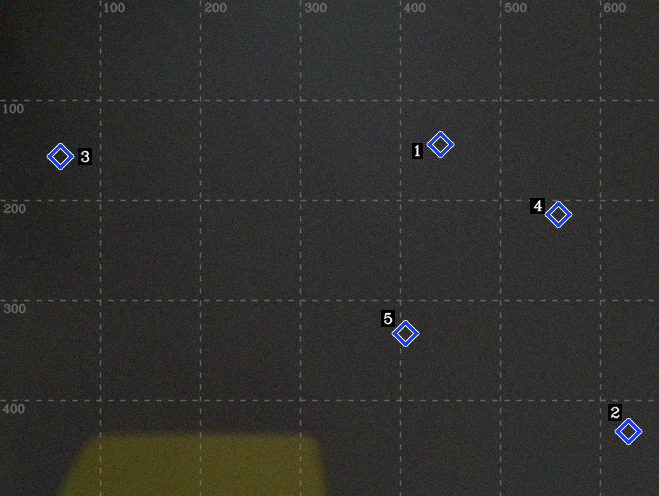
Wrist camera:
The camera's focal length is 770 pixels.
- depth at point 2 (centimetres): 33
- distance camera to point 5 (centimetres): 33
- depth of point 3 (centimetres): 32
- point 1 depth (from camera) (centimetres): 33
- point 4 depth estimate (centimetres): 33
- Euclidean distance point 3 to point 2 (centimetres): 27
